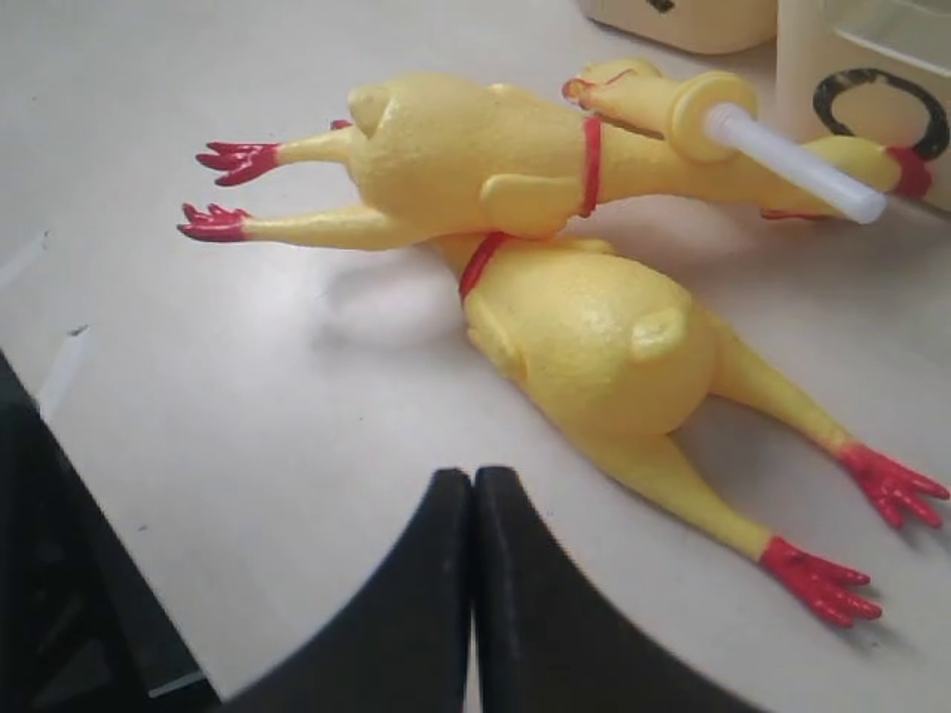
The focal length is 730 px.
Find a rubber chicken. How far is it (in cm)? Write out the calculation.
Position in the image: (448, 155)
Endpoints: (499, 85), (509, 234)
Size in pixels = √((509 − 499)² + (234 − 85)²) = 149 px
True size ≈ 7.3 cm
Depth = focal length × true size ÷ size in pixels = 730 × 7.3 ÷ 149 = 35.8 cm
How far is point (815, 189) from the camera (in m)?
0.266
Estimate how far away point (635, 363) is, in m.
0.298
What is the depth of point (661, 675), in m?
0.064
